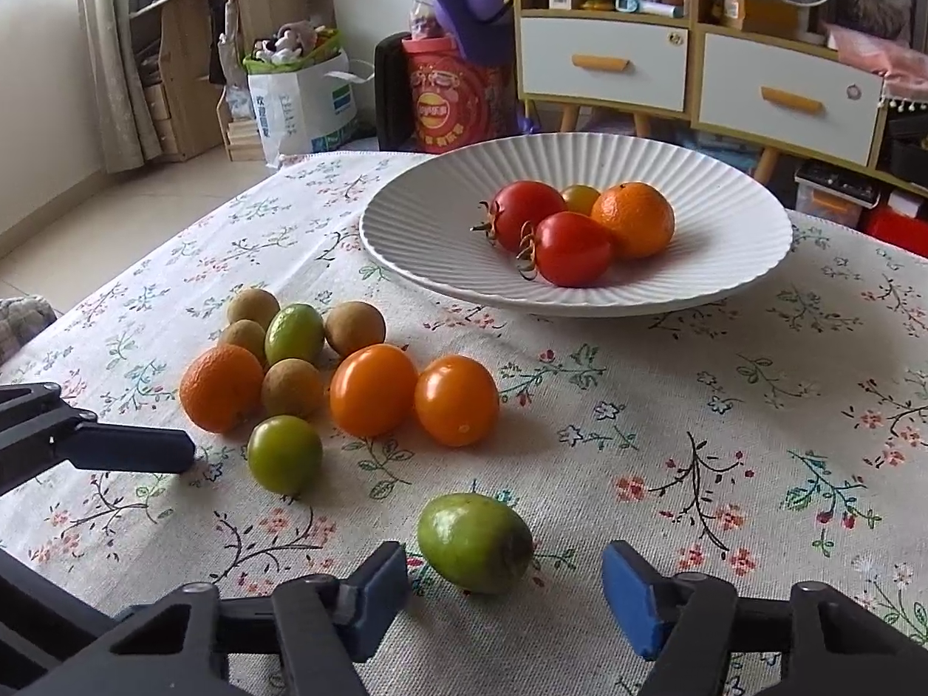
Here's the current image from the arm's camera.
Tell me if the oval green fruit at (475,542) is wider than 0.015 metres. Reply YES or NO.
Answer: YES.
What distance is there between the table at (876,396) and the oval green fruit at (475,542)? Answer in a sentence.
Answer: Between the table at (876,396) and the oval green fruit at (475,542), the distance is 0.189 metres.
